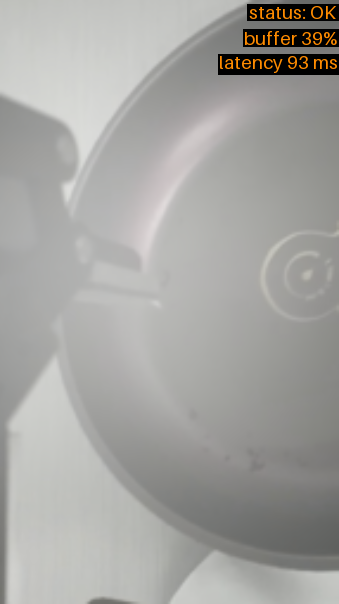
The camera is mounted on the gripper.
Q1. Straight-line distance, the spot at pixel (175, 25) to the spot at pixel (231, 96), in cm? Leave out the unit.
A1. 10.5

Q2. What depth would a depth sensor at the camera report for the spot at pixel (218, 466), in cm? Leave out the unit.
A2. 33.3

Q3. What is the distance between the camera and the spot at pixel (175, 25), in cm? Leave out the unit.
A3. 43.8

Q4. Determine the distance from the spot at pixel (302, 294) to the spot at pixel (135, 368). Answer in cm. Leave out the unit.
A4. 11.9

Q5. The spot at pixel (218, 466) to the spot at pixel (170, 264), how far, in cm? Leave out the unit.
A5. 14.1

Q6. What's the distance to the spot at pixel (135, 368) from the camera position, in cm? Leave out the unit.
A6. 36.4

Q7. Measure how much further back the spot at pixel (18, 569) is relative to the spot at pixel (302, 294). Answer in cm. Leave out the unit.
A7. 6.4

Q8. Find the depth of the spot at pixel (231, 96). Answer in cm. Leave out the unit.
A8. 37.4

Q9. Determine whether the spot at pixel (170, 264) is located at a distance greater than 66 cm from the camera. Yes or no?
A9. no

